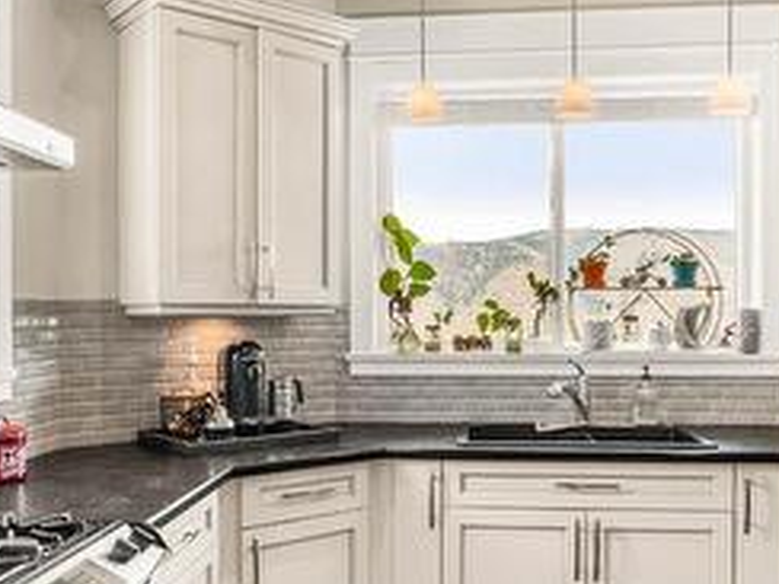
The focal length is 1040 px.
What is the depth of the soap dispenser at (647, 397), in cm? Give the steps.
Opposite edges: (645, 364), (645, 424)
Actual size ≈ 22.5 cm
Size in pixels = 424 - 364 = 60 px
Depth = focal length × actual size / size in pixels = 1040 × 22.5 / 60 = 390.0 cm
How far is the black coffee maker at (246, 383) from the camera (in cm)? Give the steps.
Opposite edges: (242, 340), (245, 425)
Actual size ≈ 29.2 cm
Size in pixels = √((245 - 242)² + (425 - 340)²) = 85 px
Depth = focal length × actual size / size in pixels = 1040 × 29.2 / 85 = 357.3 cm
